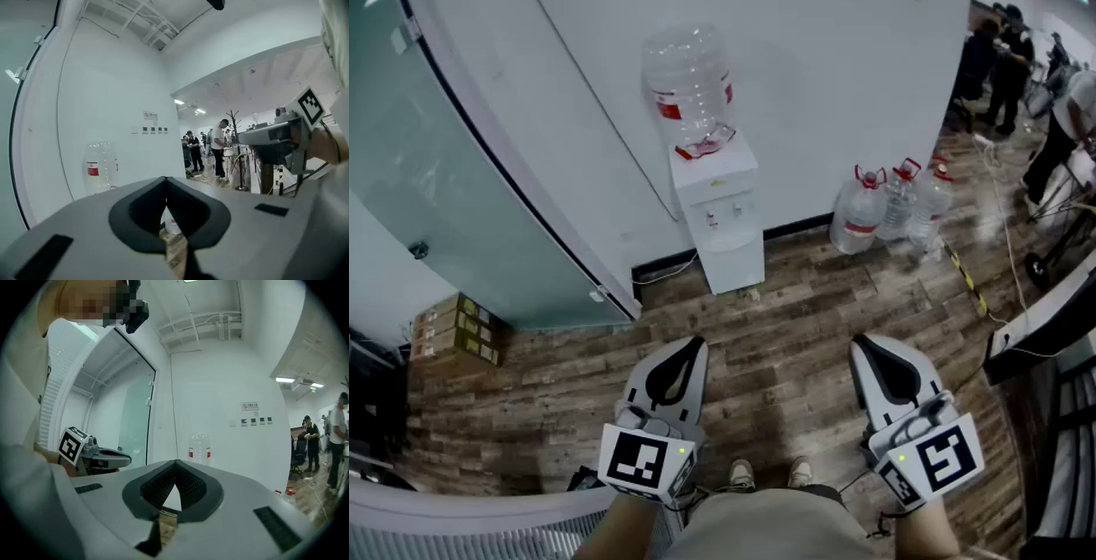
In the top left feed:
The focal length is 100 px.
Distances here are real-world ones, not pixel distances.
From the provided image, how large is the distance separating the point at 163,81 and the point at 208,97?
3.92 metres

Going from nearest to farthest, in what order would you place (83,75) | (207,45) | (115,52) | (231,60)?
(83,75), (115,52), (231,60), (207,45)

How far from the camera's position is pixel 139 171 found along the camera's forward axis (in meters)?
1.11

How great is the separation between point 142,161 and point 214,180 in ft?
8.02

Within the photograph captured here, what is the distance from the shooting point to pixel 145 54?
138.2cm

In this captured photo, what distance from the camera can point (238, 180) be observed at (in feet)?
8.15

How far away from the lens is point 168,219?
1.27 metres

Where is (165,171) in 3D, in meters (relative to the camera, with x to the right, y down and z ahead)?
(-0.126, 0.474, 1.460)

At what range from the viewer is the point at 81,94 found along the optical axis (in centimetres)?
65.4

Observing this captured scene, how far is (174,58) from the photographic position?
66.07 inches

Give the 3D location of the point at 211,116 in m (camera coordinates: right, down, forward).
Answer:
(2.120, -1.304, 5.403)

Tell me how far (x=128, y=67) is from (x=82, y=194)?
5.296ft

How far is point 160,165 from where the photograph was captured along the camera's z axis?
1394mm

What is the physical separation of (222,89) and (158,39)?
3.73 m

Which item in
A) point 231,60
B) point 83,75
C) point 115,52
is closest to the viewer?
point 83,75

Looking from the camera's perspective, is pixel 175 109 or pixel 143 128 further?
pixel 175 109

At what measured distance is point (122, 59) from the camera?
1.02 metres

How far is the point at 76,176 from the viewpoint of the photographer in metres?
0.60

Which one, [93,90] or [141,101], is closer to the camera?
[93,90]

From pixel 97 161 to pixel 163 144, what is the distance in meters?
0.98

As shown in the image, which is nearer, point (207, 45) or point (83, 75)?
point (83, 75)

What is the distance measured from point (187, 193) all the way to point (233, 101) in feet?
19.62

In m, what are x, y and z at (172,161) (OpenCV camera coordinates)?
(-0.034, 0.343, 1.606)
